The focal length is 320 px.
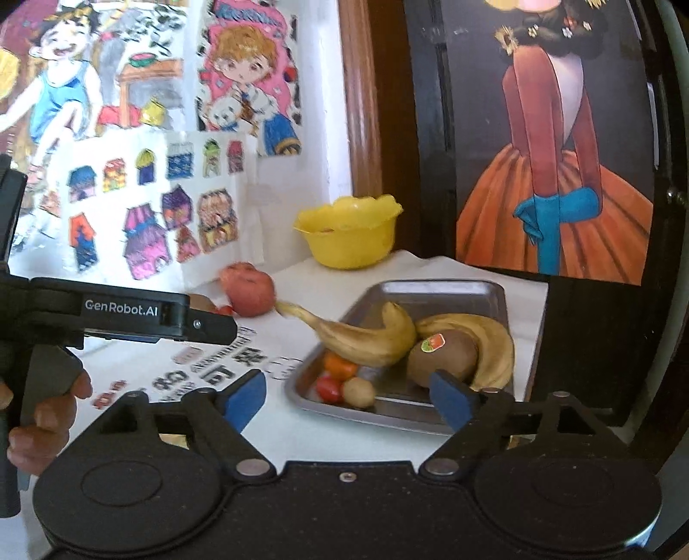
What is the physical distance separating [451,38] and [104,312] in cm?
95.5

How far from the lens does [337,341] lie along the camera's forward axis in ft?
0.957

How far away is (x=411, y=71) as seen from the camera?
0.714m

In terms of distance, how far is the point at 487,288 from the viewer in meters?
0.441

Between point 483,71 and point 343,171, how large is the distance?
0.478 metres

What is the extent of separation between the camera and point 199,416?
7.4 cm

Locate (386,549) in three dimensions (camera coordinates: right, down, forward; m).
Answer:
(0.006, 0.038, 0.037)

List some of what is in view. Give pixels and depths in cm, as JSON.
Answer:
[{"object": "metal tray", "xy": [435, 287], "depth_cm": 47.6}, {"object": "apple", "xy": [250, 289], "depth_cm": 44.3}]

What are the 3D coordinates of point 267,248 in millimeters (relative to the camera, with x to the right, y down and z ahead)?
(-161, -97, 627)

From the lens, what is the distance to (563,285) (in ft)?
2.524

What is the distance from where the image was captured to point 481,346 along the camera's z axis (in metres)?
0.266

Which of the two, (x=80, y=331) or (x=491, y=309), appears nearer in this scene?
(x=80, y=331)

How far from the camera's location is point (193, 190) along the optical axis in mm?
466

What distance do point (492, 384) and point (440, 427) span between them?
56mm

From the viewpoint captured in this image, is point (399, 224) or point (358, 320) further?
point (399, 224)

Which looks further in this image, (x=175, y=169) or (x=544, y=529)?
(x=175, y=169)

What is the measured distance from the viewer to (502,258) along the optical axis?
2.699ft

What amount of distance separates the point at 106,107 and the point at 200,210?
0.244 meters
